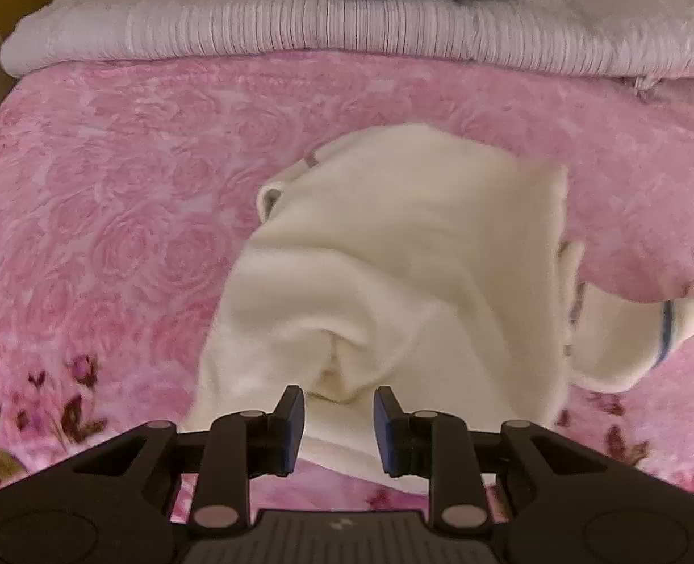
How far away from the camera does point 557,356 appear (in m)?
0.43

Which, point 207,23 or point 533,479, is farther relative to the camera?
point 207,23

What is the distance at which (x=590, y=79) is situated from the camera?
762 mm

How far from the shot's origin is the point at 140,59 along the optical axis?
0.72m

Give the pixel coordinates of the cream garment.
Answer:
(394, 271)

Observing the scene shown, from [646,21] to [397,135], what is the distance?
2.121 ft

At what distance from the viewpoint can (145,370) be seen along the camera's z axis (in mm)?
414

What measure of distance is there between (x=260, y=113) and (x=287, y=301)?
35.4cm

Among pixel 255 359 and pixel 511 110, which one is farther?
pixel 511 110

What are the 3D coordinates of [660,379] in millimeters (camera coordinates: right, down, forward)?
(397, 117, 431)

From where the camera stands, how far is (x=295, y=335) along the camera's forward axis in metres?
0.41

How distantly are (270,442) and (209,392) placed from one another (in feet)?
1.09

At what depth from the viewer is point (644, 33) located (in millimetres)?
614

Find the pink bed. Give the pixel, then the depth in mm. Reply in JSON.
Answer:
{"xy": [93, 203], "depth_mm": 539}

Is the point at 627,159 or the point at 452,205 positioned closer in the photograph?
the point at 452,205

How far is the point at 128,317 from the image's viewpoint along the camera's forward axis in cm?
44.5

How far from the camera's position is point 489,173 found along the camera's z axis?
0.57m

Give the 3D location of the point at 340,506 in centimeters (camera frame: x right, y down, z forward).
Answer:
(-0.6, 20.5, 36.0)

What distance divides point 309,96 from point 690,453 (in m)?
0.74
